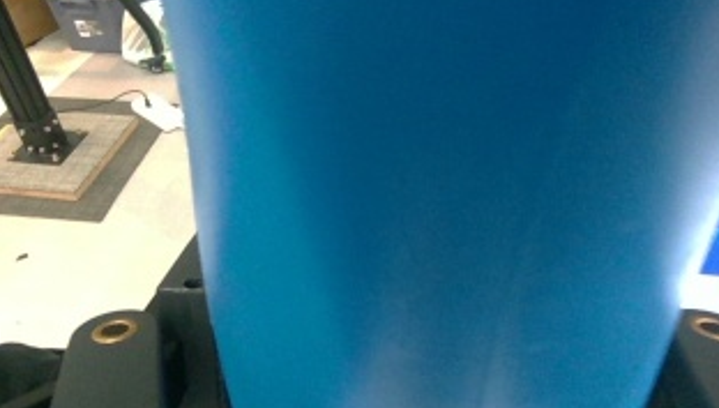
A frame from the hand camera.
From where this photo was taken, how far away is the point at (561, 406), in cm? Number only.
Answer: 6.1
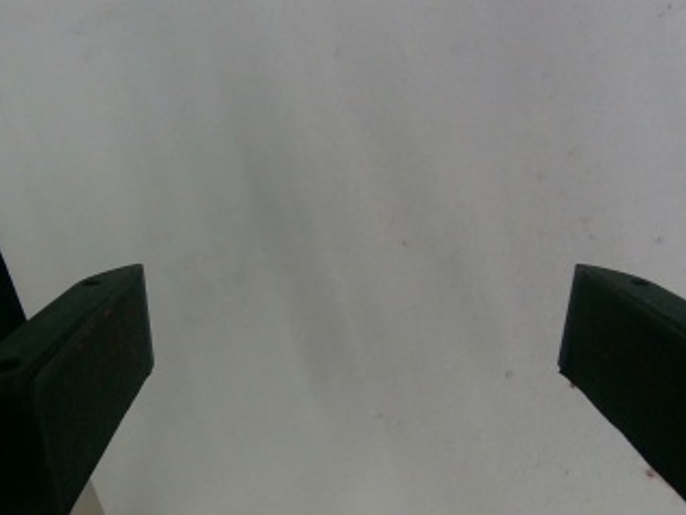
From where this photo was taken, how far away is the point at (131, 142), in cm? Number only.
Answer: 15.7
